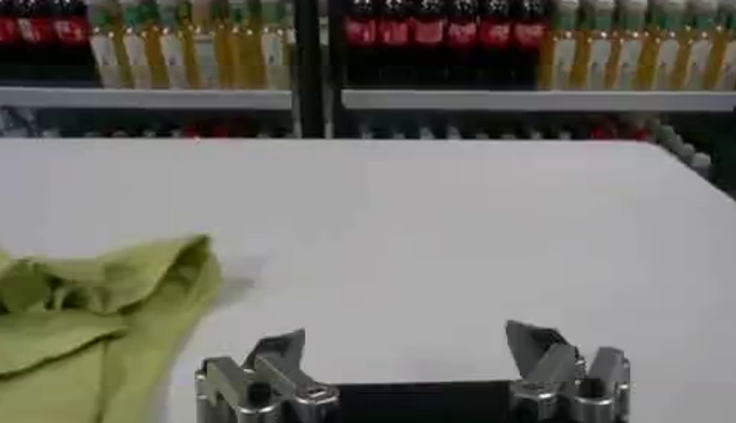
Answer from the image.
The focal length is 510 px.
Which is the far one, the spot at (672,0) or the spot at (500,360)? Use a full sentence.
=> Out of the spot at (672,0) and the spot at (500,360), the one further from the camera is the spot at (672,0).
How much distance lies between the spot at (437,215) and the spot at (500,360), point to point? Use a full sentence.
=> The spot at (437,215) and the spot at (500,360) are 19.0 cm apart.
Which sits further from the lens, the spot at (407,161) or the spot at (316,134)? Use a full sentence.
=> Of the pair the spot at (316,134) and the spot at (407,161), the one farther out is the spot at (316,134).
Is the spot at (305,68) at a shallower depth than the spot at (437,215)?
=> no
Find the distance between the spot at (316,134) and the spot at (407,161). Use a full sentence.
=> The distance separating the spot at (316,134) and the spot at (407,161) is roughly 52.7 cm.
How far is the spot at (49,80) away from the spot at (305,68)? Use a full sentence.
=> A straight line from the spot at (49,80) to the spot at (305,68) would be 60.6 cm long.
What's the depth of the spot at (49,80) in this frame? Use a full sentence.
=> In camera coordinates, the spot at (49,80) has a depth of 117.7 cm.
